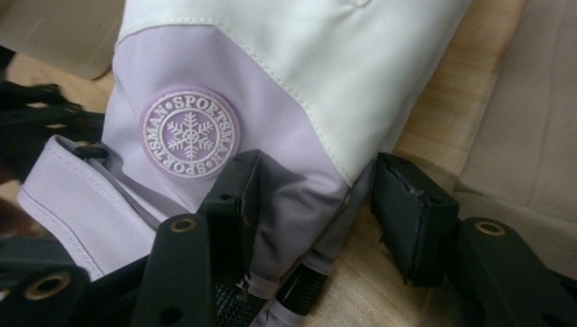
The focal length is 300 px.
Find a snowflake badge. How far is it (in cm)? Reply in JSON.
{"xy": [189, 119], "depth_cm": 9.0}
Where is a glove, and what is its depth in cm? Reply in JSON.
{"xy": [289, 78], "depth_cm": 8.9}
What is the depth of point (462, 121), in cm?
10.5
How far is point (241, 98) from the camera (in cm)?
9.1
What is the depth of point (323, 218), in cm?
9.1
